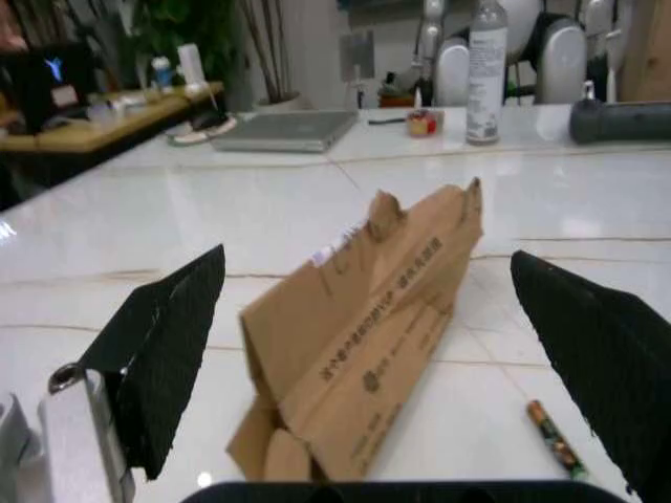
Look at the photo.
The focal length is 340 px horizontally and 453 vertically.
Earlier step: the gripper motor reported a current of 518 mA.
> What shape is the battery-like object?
A small cylinder
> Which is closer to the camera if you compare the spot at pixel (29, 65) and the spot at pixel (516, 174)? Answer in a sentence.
Of the spot at pixel (29, 65) and the spot at pixel (516, 174), the lower depth value goes to the spot at pixel (516, 174).
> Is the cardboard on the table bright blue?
No, the cardboard is brown.
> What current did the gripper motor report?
The gripper motor reported 518 mA.
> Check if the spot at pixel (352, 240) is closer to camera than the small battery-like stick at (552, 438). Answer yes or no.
No.
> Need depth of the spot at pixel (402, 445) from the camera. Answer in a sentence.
Along the camera's viewing axis, the spot at pixel (402, 445) is 23.1 cm out.
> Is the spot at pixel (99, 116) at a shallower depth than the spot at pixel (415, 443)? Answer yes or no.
No.
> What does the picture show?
A torn, folded piece of brown cardboard lies on a shiny white table between two black gripper fingers, with a small battery-like object nearby and a laptop and bottle in the background.
